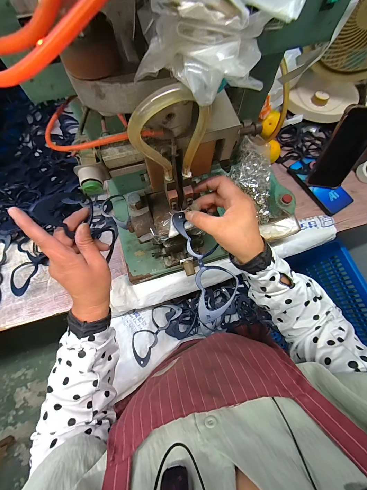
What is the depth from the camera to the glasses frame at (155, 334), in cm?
49.9
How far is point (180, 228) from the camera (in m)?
0.278
